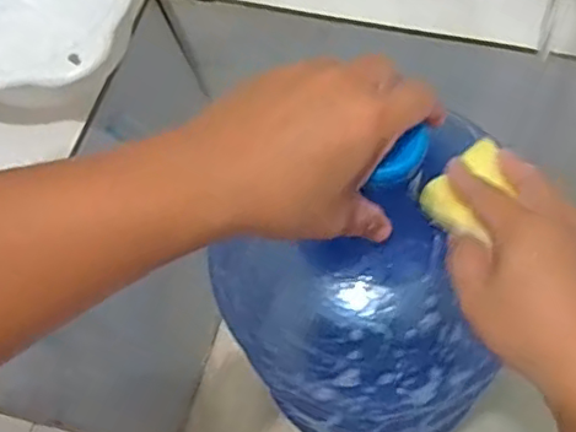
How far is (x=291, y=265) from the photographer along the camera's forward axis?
46.5cm

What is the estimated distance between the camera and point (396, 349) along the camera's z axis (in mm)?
436

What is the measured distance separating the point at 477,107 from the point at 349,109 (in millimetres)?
386

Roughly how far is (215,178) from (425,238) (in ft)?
0.592

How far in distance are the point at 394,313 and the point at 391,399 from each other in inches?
2.46

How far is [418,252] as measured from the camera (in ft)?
1.445

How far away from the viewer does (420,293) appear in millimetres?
435

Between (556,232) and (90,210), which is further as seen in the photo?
(556,232)

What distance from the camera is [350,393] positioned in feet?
1.484

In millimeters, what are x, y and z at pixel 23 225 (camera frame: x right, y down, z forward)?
(-102, 4, 282)

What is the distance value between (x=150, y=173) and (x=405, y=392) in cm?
24.2

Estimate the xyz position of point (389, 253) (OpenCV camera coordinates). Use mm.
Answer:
(68, 25, 446)

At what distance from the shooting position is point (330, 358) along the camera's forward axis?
454mm

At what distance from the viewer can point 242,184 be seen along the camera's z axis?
1.046 ft

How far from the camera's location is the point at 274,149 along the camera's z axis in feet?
1.073

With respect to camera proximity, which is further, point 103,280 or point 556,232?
point 556,232

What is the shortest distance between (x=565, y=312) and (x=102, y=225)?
22.5cm

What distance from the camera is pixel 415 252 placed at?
1.447 ft

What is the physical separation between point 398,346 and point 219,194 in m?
0.184

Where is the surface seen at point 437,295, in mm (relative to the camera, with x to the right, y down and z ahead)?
(98, 51, 433)

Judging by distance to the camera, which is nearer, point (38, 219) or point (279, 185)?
point (38, 219)
